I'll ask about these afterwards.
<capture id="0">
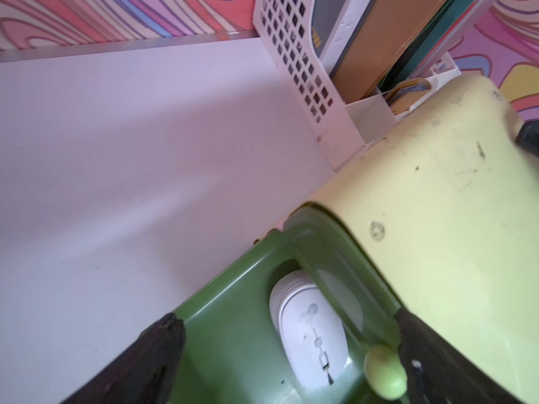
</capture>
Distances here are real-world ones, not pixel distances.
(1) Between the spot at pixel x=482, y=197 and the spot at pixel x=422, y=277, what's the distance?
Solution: The distance of the spot at pixel x=482, y=197 from the spot at pixel x=422, y=277 is about 0.073m.
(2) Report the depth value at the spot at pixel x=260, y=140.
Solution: The spot at pixel x=260, y=140 has a depth from the camera of 0.371m.
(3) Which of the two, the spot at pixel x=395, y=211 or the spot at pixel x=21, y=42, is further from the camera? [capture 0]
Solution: Between the spot at pixel x=395, y=211 and the spot at pixel x=21, y=42, the object deeper in the scene is the spot at pixel x=21, y=42.
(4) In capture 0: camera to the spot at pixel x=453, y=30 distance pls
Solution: From the lens, the spot at pixel x=453, y=30 is about 0.296m away.
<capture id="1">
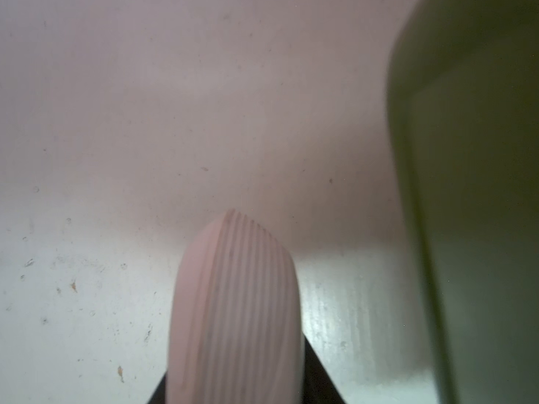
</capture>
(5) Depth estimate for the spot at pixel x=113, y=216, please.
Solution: The spot at pixel x=113, y=216 is at a depth of 0.144m.
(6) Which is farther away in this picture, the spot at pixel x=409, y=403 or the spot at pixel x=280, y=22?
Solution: Between the spot at pixel x=280, y=22 and the spot at pixel x=409, y=403, the one that lies farther from the camera is the spot at pixel x=409, y=403.
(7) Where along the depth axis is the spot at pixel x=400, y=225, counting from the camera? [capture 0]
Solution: From where the picture was taken, the spot at pixel x=400, y=225 is about 0.118m away.
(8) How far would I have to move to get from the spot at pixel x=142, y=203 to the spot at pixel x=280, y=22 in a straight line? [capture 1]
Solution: The spot at pixel x=142, y=203 and the spot at pixel x=280, y=22 are 0.122m apart.
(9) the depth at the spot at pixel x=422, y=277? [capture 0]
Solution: The scene depth at the spot at pixel x=422, y=277 is 0.115m.
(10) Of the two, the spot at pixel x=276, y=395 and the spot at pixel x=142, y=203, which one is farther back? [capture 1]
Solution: Of the pair the spot at pixel x=276, y=395 and the spot at pixel x=142, y=203, the one farther out is the spot at pixel x=142, y=203.
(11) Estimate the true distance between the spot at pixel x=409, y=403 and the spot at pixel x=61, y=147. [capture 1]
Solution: The spot at pixel x=409, y=403 and the spot at pixel x=61, y=147 sit about 0.253m from each other.
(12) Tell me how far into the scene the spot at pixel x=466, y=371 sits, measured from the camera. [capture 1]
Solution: The estimated depth of the spot at pixel x=466, y=371 from the camera is 0.149m.
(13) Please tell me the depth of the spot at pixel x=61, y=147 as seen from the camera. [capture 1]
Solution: The image puts the spot at pixel x=61, y=147 at a depth of 0.140m.
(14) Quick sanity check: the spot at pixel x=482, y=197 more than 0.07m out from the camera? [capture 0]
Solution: Yes
